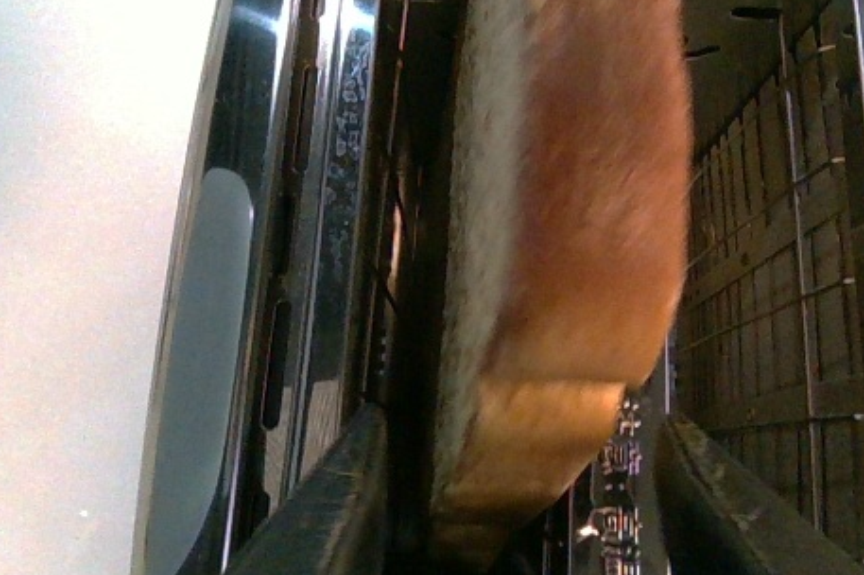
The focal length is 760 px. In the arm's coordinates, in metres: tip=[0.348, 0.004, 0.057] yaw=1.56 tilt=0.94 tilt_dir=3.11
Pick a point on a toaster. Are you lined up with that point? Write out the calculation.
Toaster: at (233, 296)
Where the gripper would land if it went straight down: (516, 434)
Error right in the picture ≈ -0.044 m
Error up in the picture ≈ 0.025 m
Picture right, in the arm's axes = (cos(yaw), sin(yaw)) = (cos(1.56), sin(1.56)) = (0.011, 1.000)
Picture up, in the arm's axes = (-sin(yaw), cos(yaw)) = (-1.000, 0.011)
Move = error right · picture right + error up · picture up = -0.044 · (0.011, 1.000) + 0.025 · (-1.000, 0.011) = (-0.025, -0.044) m
Target = tip + move = (0.348, 0.004) + (-0.025, -0.044) = (0.323, -0.040) m
Length of the move = √((-0.025)² + (-0.044)²) = 0.051 m
Lined up (within 0.02 m)? 0.051 ≥ 0.02, so no
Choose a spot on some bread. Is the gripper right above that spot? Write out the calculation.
Bread: at (562, 165)
Where the gripper would land if it went straight down: (516, 434)
Error right in the picture ≈ -0.001 m
Error up in the picture ≈ 0.014 m
Picture right, in the arm's axes = (cos(yaw), sin(yaw)) = (cos(1.56), sin(1.56)) = (0.011, 1.000)
Picture up, in the arm's axes = (-sin(yaw), cos(yaw)) = (-1.000, 0.011)
Move = error right · picture right + error up · picture up = -0.001 · (0.011, 1.000) + 0.014 · (-1.000, 0.011) = (-0.014, -0.001) m
Target = tip + move = (0.348, 0.004) + (-0.014, -0.001) = (0.334, 0.003) m
Length of the move = √((-0.014)² + (-0.001)²) = 0.014 m
Lined up (within 0.02 m)? 0.014 < 0.02, so yes
